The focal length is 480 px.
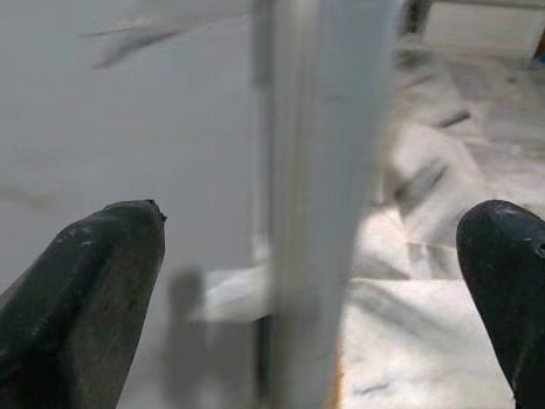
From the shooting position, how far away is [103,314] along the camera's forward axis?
0.07m

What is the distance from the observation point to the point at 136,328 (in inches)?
3.47

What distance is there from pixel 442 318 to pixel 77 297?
42.73 inches

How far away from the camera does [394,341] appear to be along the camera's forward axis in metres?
0.99

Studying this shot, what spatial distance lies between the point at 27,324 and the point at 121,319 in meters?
0.02

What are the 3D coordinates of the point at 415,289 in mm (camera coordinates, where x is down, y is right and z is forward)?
(198, 335, 1105)

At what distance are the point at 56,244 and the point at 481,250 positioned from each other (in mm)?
76

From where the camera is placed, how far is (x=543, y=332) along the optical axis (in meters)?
0.07

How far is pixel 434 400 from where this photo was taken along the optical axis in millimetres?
892

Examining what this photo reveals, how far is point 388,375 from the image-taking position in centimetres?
92.6

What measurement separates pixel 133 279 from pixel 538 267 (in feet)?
0.22

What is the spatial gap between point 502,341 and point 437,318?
1.04m

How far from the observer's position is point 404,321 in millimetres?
1029

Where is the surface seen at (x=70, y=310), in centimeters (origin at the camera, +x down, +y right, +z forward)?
(1.4, -2.7, 6.4)

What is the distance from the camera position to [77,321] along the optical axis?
6.4cm

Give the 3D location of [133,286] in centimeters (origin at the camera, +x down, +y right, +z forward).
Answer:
(1.5, -2.4, 8.4)

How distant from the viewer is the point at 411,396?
894 mm

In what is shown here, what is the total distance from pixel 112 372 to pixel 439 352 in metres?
1.01
